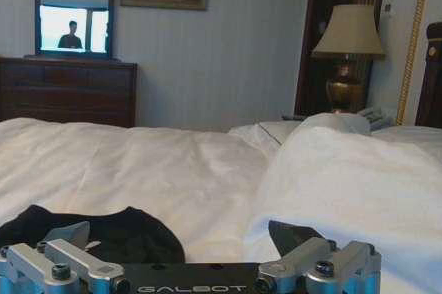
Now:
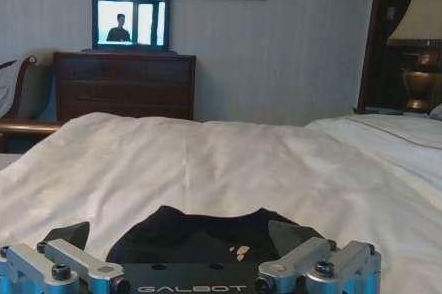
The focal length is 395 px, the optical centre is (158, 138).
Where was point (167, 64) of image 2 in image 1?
[110, 71]
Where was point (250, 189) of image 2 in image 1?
[142, 190]
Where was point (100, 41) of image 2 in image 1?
[44, 47]
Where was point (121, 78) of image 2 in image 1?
[62, 84]
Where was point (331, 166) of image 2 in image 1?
[229, 169]
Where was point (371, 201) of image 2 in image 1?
[251, 200]
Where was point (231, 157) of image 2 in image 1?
[138, 161]
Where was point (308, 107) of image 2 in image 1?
[248, 115]
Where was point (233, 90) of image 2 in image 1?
[176, 98]
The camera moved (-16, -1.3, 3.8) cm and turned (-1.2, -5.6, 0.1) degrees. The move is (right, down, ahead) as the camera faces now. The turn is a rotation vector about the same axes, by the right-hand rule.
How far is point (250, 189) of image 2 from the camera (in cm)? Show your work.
Same point in image 1: (142, 190)
Lens distortion: small
With the camera's turn undone = (142, 190) rotated by (1.2, 5.6, -0.1) degrees = (181, 182)
Parallax in x = 181 − 250 = -69 px
Pixels from centre = 181 − 158 = 23 px
Depth = (focal length × move right − pixels from centre × move ahead) / parallax = (395 × (-16) − 23 × 3.8) / (-69) = (-6320 − 87.4) / (-69) = -6407.4 / (-69) = 92.9 cm
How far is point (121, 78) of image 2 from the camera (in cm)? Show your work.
Same point in image 1: (62, 84)
Lens distortion: small
With the camera's turn undone = (62, 84) rotated by (1.2, 5.6, -0.1) degrees = (102, 77)
Parallax in x = 102 − 121 = -19 px
Pixels from centre = 102 − 158 = -56 px
Depth = (focal length × move right − pixels from centre × move ahead) / parallax = (395 × (-16) − (-56) × 3.8) / (-19) = (-6320 − (-212.8)) / (-19) = -6107.2 / (-19) = 321.4 cm
